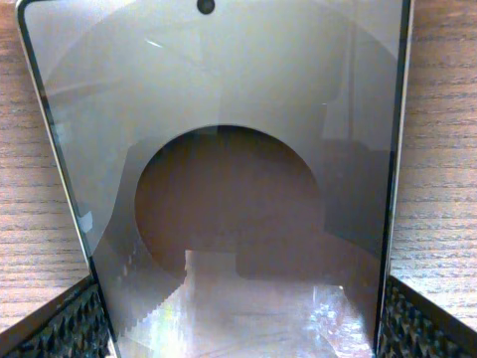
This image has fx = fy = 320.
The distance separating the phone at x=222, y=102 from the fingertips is 2.2 inches.
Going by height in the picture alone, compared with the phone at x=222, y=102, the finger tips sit lower.
